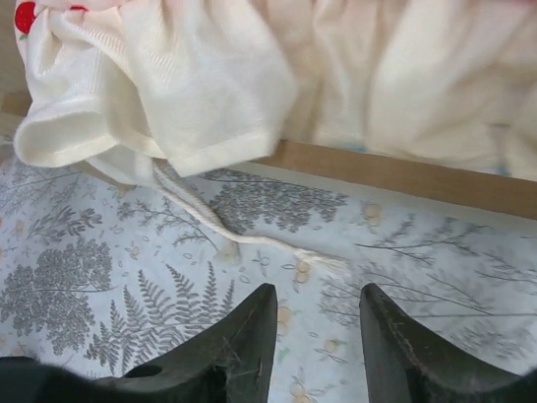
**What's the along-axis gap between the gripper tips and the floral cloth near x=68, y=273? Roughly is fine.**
about 15 centimeters

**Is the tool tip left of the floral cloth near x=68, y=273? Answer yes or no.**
no

